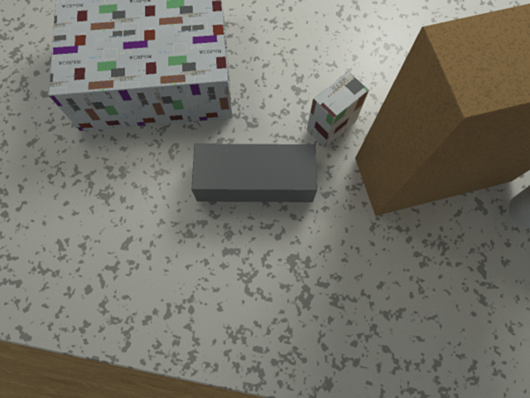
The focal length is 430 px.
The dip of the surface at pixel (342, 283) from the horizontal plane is 0°.
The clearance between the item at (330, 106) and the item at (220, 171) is 0.024 metres.
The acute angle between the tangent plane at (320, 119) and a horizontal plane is 90°.
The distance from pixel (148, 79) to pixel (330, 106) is 0.214 metres.
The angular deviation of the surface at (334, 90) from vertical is 90°.
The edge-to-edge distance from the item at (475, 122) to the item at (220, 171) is 0.057 metres.
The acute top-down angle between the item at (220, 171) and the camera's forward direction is 89°.
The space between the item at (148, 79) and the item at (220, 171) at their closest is 0.055 metres.
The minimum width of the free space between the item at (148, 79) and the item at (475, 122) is 0.173 metres.
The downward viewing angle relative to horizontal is 72°.
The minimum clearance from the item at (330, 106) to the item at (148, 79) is 0.101 metres.
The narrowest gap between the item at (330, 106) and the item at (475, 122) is 0.037 metres.
